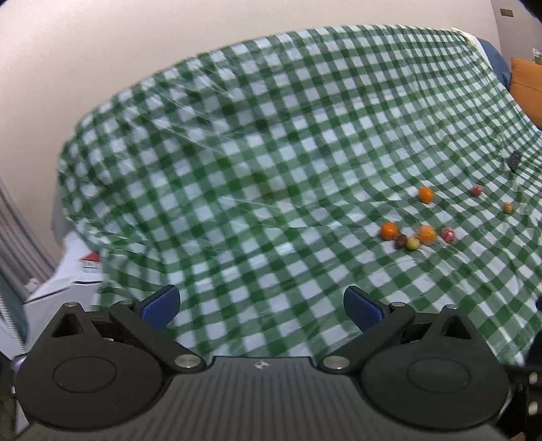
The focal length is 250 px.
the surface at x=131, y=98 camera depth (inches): 19
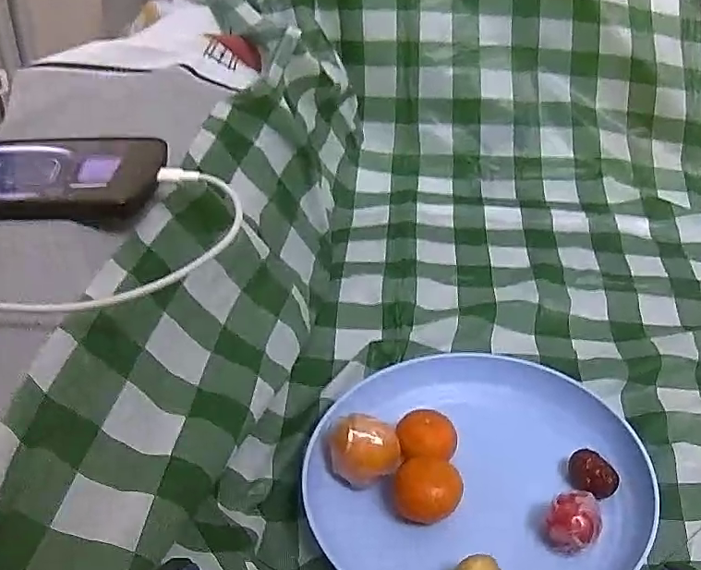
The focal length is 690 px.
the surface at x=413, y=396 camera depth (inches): 17
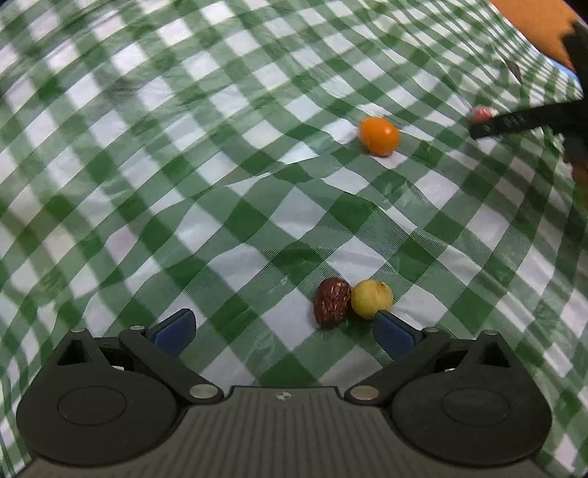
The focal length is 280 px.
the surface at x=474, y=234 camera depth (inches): 7
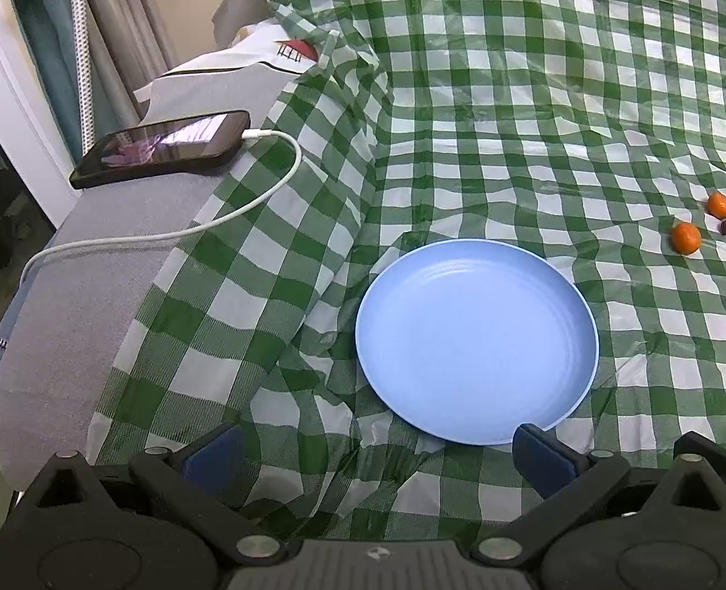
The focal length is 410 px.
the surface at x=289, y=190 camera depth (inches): 13
